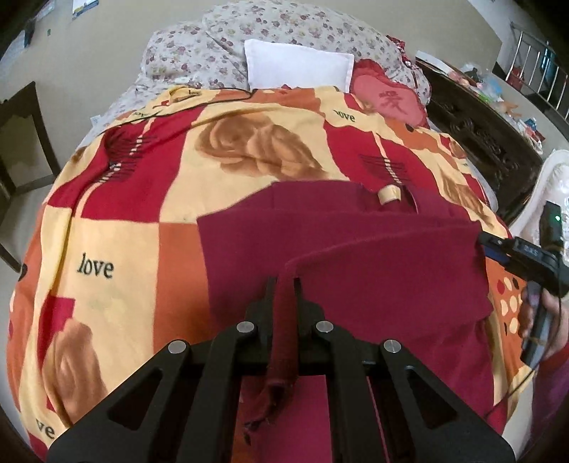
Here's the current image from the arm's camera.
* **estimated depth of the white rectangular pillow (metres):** 0.591
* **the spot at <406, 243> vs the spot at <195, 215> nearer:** spot at <406, 243>
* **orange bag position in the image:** Not in frame.
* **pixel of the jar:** Not in the image.
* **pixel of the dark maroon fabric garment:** <356, 249>
